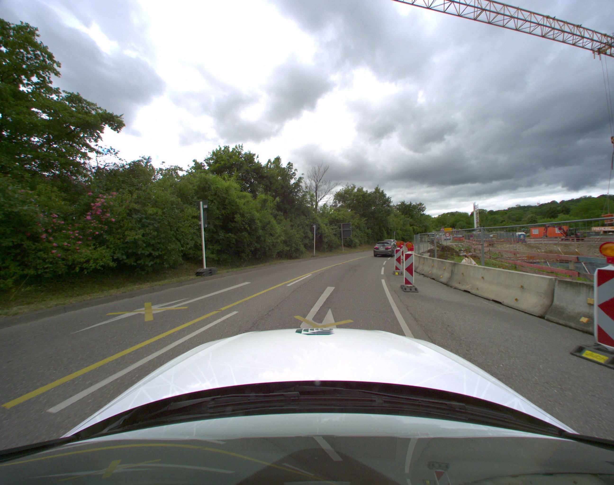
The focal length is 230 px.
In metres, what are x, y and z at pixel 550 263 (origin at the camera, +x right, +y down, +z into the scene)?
(9.15, 0.86, 8.79)

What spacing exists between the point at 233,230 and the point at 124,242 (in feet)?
18.4

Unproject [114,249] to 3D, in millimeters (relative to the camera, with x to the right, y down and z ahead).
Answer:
(-6156, 254, 7178)

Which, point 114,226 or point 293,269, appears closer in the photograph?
point 114,226

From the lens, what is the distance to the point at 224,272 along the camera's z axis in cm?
1022

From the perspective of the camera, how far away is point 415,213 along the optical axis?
229 ft

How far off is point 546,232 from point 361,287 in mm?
4783

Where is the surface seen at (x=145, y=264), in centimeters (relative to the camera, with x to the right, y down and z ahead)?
(-597, 83, 826)

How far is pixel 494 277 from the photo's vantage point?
620 cm

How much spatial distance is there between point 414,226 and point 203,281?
64184 millimetres

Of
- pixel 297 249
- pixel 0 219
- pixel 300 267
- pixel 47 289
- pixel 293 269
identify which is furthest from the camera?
pixel 297 249

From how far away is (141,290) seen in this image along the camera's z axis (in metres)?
6.57

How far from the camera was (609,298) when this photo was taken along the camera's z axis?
3063 millimetres

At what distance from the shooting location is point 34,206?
5725 mm

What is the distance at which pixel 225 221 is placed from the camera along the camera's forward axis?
12.6m

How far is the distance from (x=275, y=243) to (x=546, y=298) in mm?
12541

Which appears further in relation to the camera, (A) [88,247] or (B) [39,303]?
(A) [88,247]

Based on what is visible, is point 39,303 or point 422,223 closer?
point 39,303

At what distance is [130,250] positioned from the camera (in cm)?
744

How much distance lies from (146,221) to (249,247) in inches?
254

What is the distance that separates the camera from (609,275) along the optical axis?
10.0ft

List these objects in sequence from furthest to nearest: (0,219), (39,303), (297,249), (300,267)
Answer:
(297,249) → (300,267) → (39,303) → (0,219)

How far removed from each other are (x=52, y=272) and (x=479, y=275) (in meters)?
12.8
